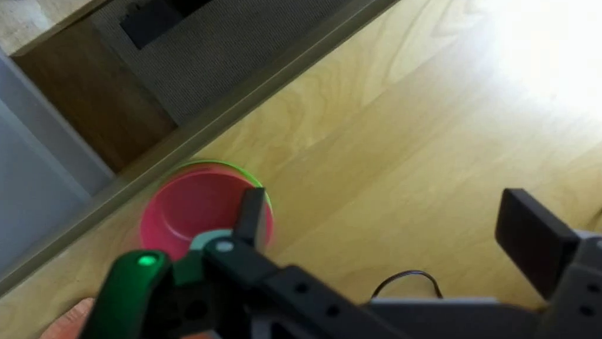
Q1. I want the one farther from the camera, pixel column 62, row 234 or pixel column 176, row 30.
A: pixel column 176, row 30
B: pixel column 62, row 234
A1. A: pixel column 176, row 30

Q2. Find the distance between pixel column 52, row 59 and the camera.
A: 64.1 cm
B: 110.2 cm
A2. B: 110.2 cm

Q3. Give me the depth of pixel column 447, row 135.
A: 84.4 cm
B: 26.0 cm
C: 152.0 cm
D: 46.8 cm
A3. D: 46.8 cm

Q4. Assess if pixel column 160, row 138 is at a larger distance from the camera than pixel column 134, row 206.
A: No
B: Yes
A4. B: Yes

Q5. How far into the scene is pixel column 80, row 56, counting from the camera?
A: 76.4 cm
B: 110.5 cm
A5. B: 110.5 cm

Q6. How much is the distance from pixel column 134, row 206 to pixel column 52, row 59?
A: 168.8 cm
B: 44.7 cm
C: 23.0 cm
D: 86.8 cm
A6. D: 86.8 cm

